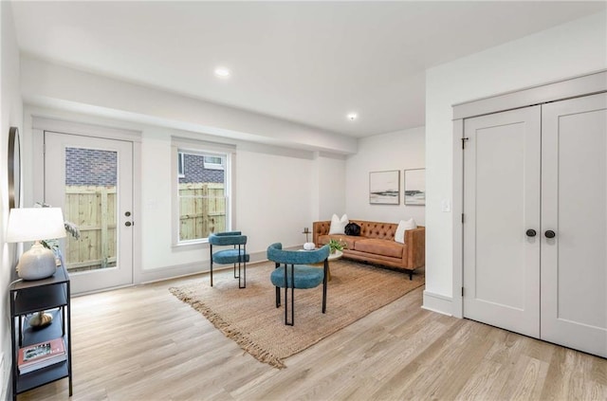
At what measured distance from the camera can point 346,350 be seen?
2.34m

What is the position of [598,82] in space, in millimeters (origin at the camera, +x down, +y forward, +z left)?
(-902, 2141, -2266)

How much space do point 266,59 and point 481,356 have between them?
10.7 feet

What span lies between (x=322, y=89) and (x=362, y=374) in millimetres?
3158

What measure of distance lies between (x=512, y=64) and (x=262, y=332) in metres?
3.37

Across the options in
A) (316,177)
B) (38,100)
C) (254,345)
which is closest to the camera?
(254,345)

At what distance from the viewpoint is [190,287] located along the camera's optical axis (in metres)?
3.90

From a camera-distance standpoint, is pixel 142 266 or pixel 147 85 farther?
pixel 142 266

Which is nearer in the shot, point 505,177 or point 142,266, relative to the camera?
point 505,177

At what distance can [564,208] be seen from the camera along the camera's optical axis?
7.63 feet

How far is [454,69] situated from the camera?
9.48 feet

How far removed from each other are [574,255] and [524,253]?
32 centimetres

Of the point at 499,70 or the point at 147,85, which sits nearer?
the point at 499,70

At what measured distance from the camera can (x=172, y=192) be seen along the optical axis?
442cm

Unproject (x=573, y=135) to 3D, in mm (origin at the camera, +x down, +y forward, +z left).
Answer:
(-533, 2271, -2196)

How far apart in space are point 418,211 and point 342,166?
2.13 m

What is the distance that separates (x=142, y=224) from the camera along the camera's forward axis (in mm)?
4141

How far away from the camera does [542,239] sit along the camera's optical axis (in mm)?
2443

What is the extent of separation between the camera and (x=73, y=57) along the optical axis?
2.77 metres

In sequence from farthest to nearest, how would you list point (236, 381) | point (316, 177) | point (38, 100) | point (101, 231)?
point (316, 177) > point (101, 231) > point (38, 100) > point (236, 381)

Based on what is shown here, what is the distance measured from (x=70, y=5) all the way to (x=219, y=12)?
1066 mm

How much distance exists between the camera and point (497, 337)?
2.54 meters

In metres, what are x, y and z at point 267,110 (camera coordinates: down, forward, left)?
(-1.44, 4.45, 0.57)
